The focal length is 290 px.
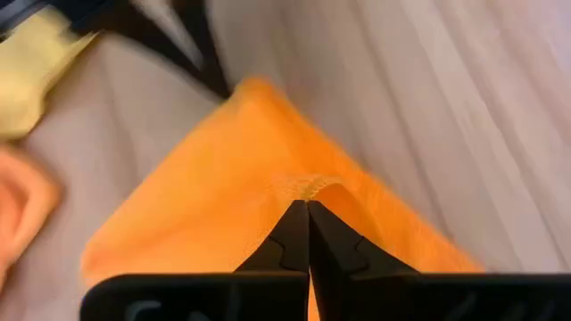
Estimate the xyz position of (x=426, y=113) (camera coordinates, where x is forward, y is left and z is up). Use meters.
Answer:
(0.150, -0.074, 0.025)

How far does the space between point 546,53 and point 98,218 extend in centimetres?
28.0

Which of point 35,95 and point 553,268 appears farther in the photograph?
point 35,95

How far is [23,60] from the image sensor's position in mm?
202

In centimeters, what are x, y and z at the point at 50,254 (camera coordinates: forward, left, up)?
(21.3, 17.4, -6.9)

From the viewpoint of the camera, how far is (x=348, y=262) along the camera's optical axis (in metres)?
0.06

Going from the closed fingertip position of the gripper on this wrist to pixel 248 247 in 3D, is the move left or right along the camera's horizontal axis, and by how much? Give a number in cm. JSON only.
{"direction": "left", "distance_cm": 3.1}

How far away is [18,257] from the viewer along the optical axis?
0.702ft

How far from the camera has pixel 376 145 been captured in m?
0.15

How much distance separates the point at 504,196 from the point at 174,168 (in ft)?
0.59

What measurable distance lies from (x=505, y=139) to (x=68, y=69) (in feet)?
0.94

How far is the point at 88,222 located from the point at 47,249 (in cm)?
4.4

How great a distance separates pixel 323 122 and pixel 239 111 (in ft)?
0.16

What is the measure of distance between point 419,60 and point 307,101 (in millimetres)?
63

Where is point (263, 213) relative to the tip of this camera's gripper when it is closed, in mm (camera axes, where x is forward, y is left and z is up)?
(55, 22, -11)

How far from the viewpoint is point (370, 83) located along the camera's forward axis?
0.518 ft

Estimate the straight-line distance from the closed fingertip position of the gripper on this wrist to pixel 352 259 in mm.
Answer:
46

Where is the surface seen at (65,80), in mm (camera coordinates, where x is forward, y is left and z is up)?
(216, 165, 61)

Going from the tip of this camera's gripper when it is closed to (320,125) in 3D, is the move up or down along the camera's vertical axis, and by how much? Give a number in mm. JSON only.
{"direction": "up", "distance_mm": 39}

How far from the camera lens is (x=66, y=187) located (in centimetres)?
21.1

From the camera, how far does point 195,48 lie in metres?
0.15

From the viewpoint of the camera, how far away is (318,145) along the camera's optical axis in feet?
0.53

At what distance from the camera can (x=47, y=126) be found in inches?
8.61

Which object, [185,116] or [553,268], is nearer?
[553,268]

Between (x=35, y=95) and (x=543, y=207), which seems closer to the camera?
(x=543, y=207)
